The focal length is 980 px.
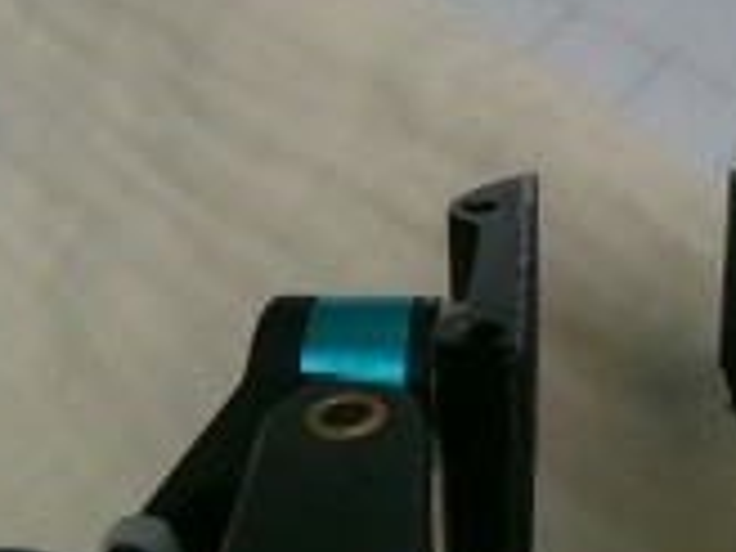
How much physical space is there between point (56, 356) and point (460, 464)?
0.289 ft

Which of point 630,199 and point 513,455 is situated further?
point 630,199

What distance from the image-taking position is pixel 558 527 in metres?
0.120

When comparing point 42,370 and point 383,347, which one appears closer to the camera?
point 383,347

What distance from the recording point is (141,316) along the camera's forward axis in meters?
0.149

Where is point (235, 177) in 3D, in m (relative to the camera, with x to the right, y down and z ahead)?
(-0.020, -0.016, 0.159)

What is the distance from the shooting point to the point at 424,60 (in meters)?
0.164

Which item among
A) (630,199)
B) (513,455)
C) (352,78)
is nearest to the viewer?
(513,455)

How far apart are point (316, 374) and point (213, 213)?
8.0 centimetres

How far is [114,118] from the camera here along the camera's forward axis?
0.561 feet

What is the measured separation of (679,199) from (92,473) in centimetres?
8.7

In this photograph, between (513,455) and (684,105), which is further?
(684,105)

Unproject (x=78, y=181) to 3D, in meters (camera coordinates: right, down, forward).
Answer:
(-0.045, -0.015, 0.165)

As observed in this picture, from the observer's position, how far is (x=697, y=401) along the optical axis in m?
0.117

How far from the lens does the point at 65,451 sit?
0.141 m

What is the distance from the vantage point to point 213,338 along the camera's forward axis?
0.145m

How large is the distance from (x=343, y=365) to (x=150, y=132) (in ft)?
0.322

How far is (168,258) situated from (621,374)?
7.3cm

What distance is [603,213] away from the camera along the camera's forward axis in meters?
0.130

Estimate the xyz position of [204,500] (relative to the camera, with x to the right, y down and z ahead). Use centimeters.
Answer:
(-1.1, 1.6, 7.4)

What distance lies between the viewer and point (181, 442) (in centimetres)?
13.7

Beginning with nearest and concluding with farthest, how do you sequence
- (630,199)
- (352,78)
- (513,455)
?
(513,455) < (630,199) < (352,78)

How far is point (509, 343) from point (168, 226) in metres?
0.094
